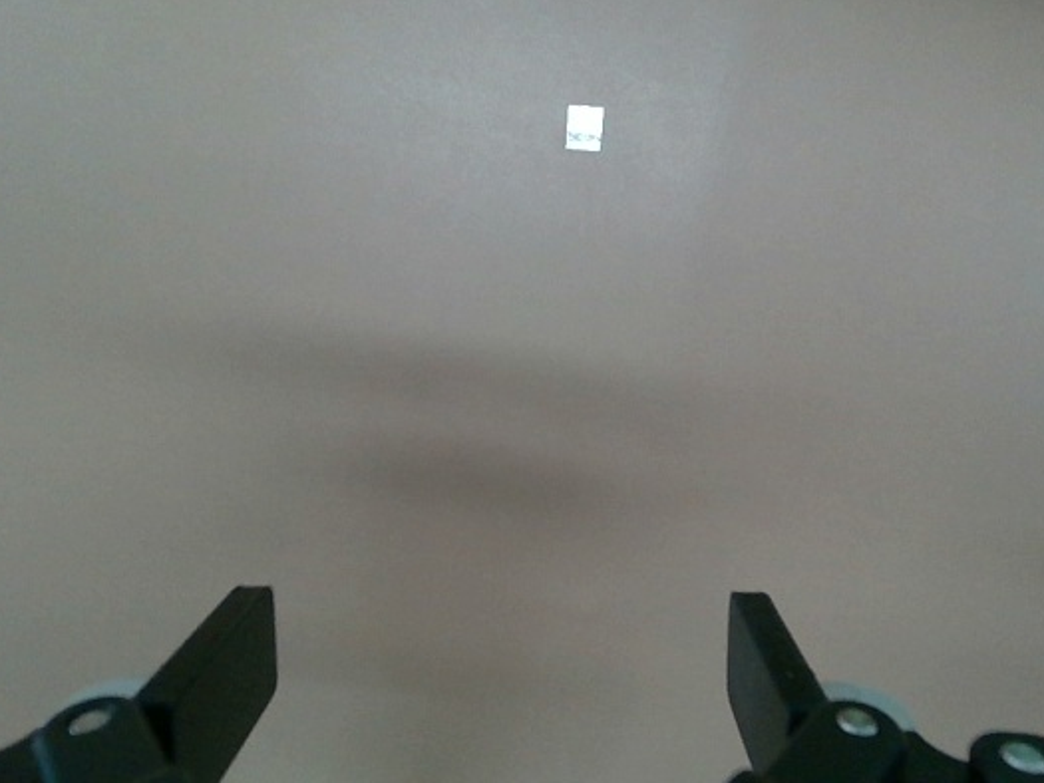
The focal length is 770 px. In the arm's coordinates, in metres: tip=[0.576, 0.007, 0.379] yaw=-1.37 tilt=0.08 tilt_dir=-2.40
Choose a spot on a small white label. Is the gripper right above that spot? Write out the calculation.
Small white label: pixel (585, 128)
Where the gripper would land: (515, 317)
Offset right in the image ~ 0.051 m
Offset up in the image ~ 0.130 m
Image right, in the arm's axes = (cos(yaw), sin(yaw)) = (cos(-1.37), sin(-1.37)) = (0.199, -0.980)
Image up, in the arm's axes = (-sin(yaw), cos(yaw)) = (0.980, 0.199)
Move = offset right * image right + offset up * image up = 0.051 * (0.199, -0.980) + 0.130 * (0.980, 0.199) = (0.138, -0.024) m
New position = tip + move = (0.576, 0.007) + (0.138, -0.024) = (0.714, -0.017) m
Length of the move = sqrt(0.138**2 + (-0.024)**2) = 0.140 m
Lined up (within 0.02 m)? 0.140 >= 0.02, so no
